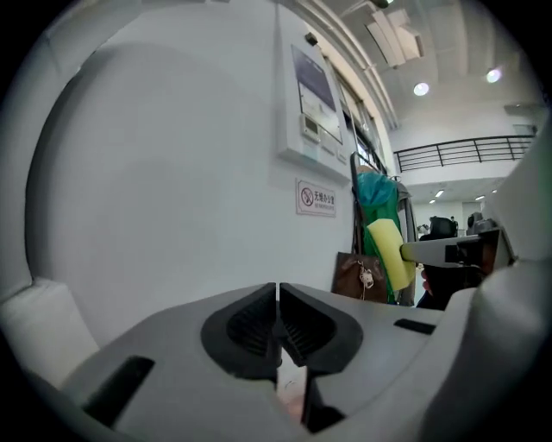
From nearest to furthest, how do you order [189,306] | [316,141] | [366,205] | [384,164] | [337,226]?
1. [189,306]
2. [316,141]
3. [337,226]
4. [366,205]
5. [384,164]

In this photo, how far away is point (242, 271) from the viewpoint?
0.294 meters

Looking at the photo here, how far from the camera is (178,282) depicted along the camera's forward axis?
206 mm

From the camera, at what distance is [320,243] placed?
48.6 cm

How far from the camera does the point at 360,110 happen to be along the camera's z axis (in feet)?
8.685

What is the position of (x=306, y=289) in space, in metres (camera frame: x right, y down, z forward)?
(0.023, 0.053, 0.092)

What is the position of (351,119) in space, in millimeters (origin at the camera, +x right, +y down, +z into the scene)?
(1100, -1480, 1470)

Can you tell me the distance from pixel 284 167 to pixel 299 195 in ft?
0.340

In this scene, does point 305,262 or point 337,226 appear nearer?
point 305,262

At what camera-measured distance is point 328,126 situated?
48.8 cm

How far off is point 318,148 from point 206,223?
43.9 centimetres

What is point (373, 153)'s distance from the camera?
2.241 meters

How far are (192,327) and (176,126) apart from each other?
0.346m

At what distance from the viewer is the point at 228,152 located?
0.282 meters

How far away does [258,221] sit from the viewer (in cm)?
32.8

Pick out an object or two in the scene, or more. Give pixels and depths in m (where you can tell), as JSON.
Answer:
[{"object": "wall panel", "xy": [312, 104], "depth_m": 0.434}, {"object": "no-smoking sign", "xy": [316, 198], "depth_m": 0.480}, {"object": "brown bag", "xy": [360, 276], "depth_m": 0.501}, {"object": "scrubber", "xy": [386, 251]}]

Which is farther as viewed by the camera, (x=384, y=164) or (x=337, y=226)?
(x=384, y=164)

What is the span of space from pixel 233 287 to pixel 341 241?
20.25 inches
